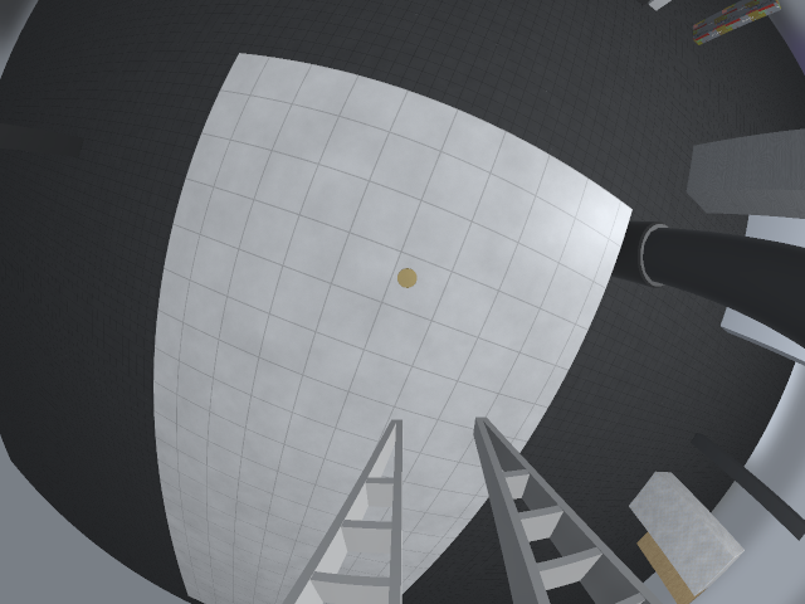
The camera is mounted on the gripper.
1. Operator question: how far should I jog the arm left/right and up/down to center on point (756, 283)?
Right: 10.8 inches and up: 1.5 inches.
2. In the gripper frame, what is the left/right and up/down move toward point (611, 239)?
Right: 9.9 inches and up: 1.8 inches.
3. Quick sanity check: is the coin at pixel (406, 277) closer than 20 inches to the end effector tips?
Yes.
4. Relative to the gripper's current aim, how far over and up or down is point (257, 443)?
Left: 8.5 inches and down: 9.2 inches.
